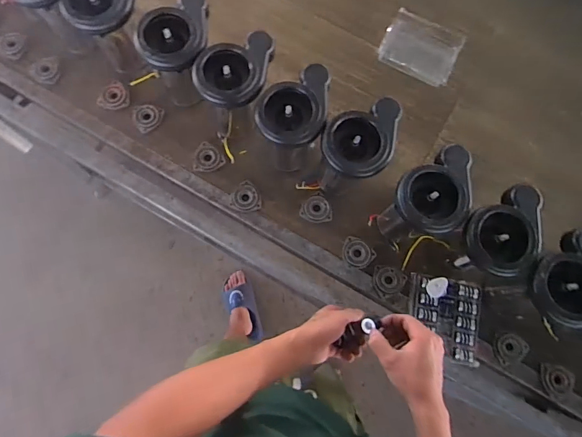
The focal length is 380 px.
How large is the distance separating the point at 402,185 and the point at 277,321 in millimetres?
1084

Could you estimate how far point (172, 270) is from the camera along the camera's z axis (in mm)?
1591

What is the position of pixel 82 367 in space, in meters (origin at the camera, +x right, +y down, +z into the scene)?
(-0.864, 0.617, 1.573)

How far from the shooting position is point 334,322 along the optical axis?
59.0 centimetres

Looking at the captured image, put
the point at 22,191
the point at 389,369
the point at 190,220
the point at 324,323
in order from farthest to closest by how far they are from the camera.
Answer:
the point at 22,191, the point at 190,220, the point at 324,323, the point at 389,369

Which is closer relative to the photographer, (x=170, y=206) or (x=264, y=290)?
(x=170, y=206)

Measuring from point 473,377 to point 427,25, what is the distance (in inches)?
31.84

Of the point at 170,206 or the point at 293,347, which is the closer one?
the point at 293,347

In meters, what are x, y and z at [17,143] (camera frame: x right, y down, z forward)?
(-0.797, -0.220, 1.104)

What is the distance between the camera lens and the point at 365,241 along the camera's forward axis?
811 millimetres

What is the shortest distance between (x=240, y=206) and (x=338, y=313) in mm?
322

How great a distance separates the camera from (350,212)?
805 millimetres

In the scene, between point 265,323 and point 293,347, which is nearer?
point 293,347

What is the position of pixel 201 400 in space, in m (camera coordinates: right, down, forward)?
(-0.114, 0.233, 0.484)

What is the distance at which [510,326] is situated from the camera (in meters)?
0.891

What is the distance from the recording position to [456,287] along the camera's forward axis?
2.558ft

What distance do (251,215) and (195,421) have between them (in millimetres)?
414

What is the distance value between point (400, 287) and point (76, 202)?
1372mm

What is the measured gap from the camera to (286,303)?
1601 mm

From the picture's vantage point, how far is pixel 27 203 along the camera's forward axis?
154.3 cm

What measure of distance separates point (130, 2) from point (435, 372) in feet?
2.688

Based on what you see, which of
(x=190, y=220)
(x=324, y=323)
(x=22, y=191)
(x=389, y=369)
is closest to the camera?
(x=389, y=369)

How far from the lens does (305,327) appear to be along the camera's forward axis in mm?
568
